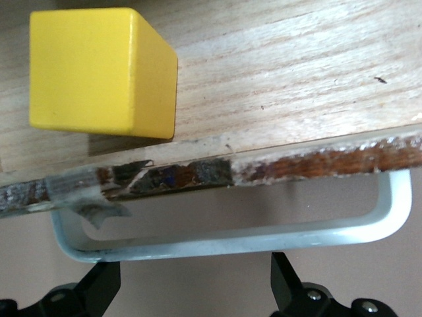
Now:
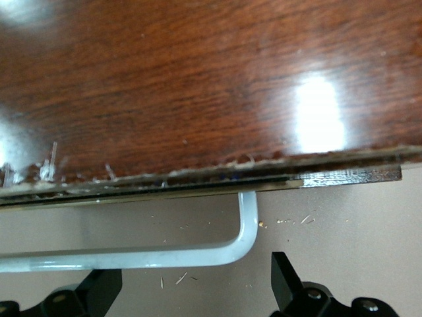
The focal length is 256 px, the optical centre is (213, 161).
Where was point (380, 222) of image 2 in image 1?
out of view
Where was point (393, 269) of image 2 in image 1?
out of view
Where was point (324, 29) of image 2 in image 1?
out of view
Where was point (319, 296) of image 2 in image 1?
on the gripper
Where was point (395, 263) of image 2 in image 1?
out of view
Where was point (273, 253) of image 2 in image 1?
on the gripper
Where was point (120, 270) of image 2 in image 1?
on the gripper
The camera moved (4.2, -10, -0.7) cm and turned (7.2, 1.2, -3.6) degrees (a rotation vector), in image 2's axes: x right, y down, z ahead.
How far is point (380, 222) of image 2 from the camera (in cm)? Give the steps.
Same point in image 1: out of view, so can't triangulate
Depth by eye ~ 23.8 cm
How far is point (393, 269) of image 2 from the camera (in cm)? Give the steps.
Same point in image 1: out of view, so can't triangulate
Depth by eye ~ 23.2 cm
